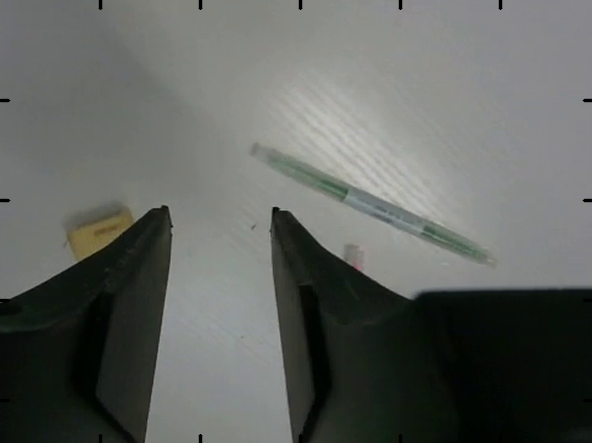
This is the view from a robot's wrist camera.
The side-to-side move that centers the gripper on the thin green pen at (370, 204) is 7.8 cm to the right.
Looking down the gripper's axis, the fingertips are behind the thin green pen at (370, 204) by 6.6 cm.
